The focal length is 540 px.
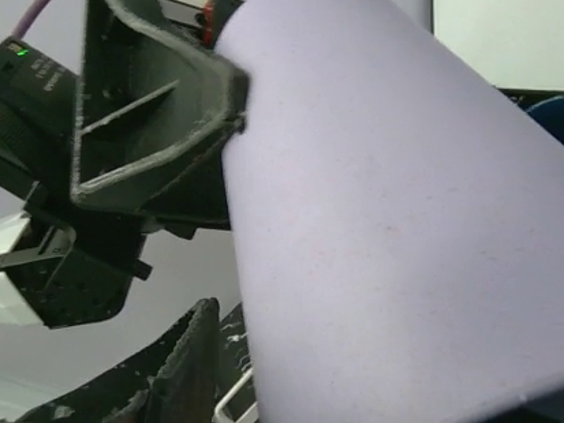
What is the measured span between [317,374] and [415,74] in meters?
0.06

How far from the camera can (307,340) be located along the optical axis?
7.9cm

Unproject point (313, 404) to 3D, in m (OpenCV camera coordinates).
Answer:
(0.004, 0.027, 0.074)

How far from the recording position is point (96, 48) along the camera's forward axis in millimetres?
185

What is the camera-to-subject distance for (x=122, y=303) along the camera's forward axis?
12.03 inches

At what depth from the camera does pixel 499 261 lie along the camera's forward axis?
7.0 centimetres

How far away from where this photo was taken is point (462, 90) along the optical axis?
10.4 centimetres

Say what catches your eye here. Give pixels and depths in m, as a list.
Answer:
- cup (414, 224): 0.078 m

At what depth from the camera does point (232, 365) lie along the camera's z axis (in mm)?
693

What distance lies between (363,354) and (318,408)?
0.035 ft

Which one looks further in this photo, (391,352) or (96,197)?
(96,197)

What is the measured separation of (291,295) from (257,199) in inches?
1.01

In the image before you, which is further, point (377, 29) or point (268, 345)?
point (377, 29)

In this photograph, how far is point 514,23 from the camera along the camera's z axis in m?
0.67

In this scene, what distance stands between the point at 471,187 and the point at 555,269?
1.8cm

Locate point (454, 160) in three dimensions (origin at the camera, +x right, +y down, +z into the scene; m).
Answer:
(0.028, -0.008, 0.086)

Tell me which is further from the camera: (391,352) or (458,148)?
(458,148)

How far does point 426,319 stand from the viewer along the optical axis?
0.07 m
